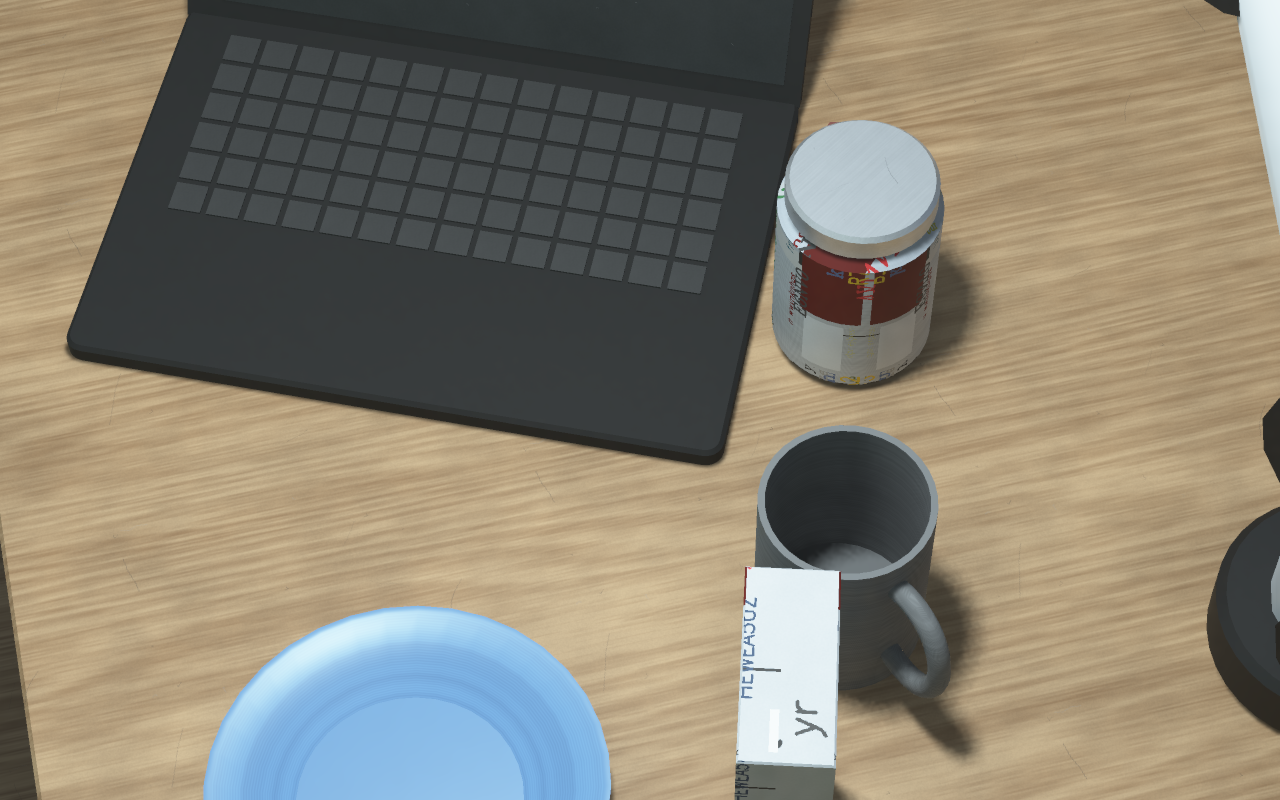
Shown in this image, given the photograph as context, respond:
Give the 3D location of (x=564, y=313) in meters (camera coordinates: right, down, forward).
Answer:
(-0.036, -0.041, 1.377)

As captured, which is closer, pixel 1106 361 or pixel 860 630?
pixel 860 630

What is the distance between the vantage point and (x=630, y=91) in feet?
4.756

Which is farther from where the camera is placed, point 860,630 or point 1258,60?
point 860,630

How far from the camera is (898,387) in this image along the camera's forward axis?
53.78 inches

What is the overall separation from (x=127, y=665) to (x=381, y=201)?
267 mm

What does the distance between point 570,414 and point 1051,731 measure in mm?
264

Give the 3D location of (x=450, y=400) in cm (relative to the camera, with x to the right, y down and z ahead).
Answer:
(-8.8, 0.0, 135.1)

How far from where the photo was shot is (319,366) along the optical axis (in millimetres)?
1362

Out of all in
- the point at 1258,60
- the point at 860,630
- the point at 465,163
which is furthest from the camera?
the point at 465,163

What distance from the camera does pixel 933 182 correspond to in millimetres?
1287

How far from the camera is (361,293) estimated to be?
138.4 cm

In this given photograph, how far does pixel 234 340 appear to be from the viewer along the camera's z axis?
1370 millimetres

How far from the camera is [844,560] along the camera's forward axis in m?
1.311

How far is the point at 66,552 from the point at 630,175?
0.327 metres

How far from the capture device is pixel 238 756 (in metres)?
1.248

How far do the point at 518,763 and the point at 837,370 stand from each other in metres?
0.242

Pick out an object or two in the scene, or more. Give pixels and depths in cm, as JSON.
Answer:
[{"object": "jar", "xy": [856, 252], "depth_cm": 127.8}, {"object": "laptop", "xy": [461, 210], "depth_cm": 140.9}]
